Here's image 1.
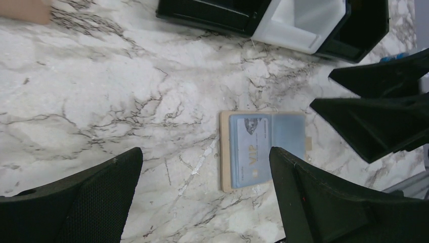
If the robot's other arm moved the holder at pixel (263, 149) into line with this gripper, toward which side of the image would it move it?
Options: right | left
left
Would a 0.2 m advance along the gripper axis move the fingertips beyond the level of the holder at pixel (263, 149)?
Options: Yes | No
Yes
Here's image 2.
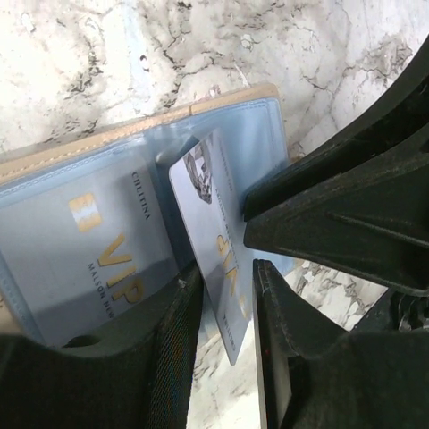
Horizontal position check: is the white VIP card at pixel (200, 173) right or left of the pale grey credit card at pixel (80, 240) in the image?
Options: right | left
right
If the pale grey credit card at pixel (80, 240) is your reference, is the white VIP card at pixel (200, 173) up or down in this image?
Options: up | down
up
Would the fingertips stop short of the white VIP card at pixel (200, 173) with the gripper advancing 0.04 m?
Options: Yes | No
No
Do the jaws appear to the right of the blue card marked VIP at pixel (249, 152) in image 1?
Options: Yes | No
No
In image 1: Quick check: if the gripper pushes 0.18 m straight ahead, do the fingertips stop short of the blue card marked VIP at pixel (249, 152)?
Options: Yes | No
No
